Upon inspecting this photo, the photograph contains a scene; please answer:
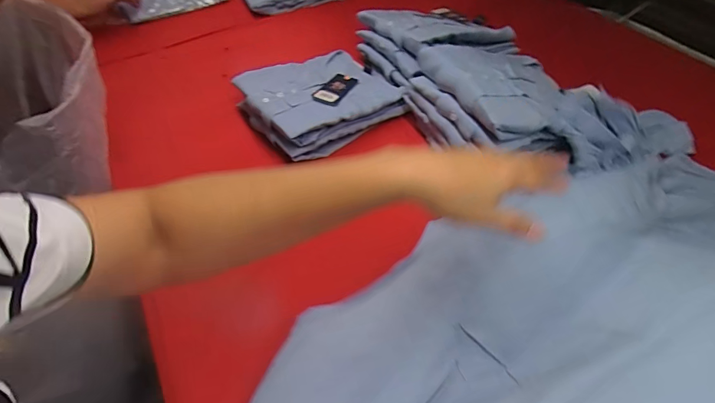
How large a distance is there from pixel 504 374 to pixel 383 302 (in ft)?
0.526

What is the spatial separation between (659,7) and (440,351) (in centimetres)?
139.0

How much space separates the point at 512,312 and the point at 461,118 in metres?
0.281

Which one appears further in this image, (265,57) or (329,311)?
(265,57)

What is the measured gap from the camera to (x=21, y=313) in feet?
0.683

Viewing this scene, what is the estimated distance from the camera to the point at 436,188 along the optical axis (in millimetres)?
272

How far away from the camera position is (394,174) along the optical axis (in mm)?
269

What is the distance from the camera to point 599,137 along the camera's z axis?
56.3 cm

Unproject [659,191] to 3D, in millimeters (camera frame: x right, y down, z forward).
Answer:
(437, -14, 538)

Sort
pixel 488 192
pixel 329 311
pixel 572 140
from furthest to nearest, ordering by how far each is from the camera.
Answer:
1. pixel 572 140
2. pixel 329 311
3. pixel 488 192

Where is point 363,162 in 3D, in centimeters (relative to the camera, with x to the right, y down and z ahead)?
(0.5, -3.0, 28.8)

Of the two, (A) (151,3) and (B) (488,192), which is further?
(A) (151,3)

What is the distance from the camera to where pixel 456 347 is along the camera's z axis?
425mm

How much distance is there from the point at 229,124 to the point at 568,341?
0.834 metres

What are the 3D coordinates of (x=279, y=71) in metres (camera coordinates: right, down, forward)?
(-0.151, -0.252, 0.719)

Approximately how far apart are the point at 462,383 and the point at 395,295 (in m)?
0.120

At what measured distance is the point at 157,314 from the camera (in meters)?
0.448

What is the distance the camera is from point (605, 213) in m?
0.469

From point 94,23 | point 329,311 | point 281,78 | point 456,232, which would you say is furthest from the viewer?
point 94,23

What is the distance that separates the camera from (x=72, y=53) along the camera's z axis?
0.679m

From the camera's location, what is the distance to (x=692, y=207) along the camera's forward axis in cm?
55.0

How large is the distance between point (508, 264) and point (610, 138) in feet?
0.971
